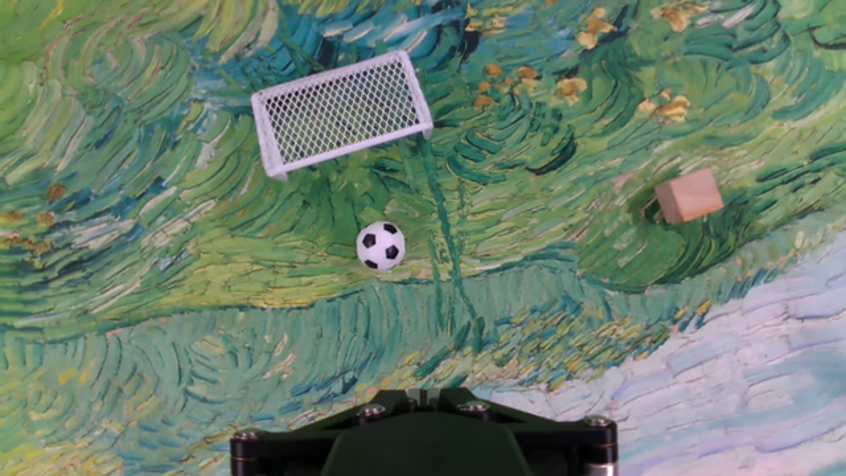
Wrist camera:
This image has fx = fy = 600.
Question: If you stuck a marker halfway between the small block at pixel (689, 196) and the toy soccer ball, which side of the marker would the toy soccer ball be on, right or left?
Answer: Left.

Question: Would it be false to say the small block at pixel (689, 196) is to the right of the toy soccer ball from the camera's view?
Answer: No.

